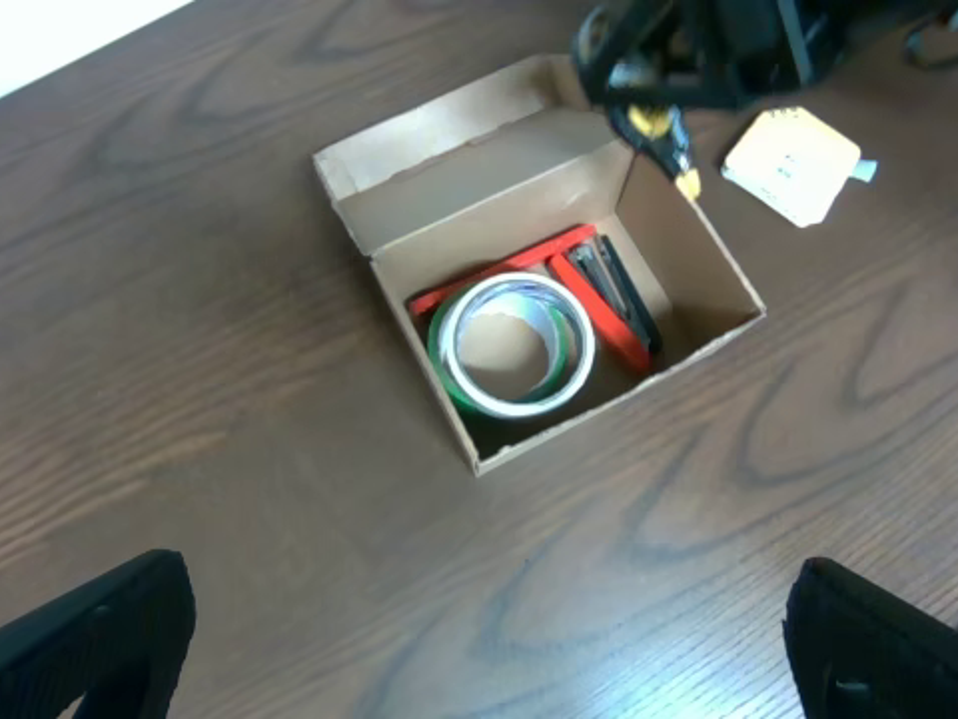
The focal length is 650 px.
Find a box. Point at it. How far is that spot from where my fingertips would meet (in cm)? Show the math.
Where the fingertips would meet: pixel (477, 590), depth ≈ 9.5 cm
Box: pixel (501, 166), depth ≈ 42.7 cm
Ahead = object depth − fingertip depth = 42.7 − 9.5 = 33.2 cm
Right of the fingertips ≈ 1.2 cm
Down from the fingertips ≈ -16.2 cm
Distance = √(ahead² + right² + down²) = √(33.2² + 1.2² + (-16.2)²) = 37.0 cm
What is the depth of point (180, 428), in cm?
46.0
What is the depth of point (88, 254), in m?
0.495
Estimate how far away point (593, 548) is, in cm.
43.7
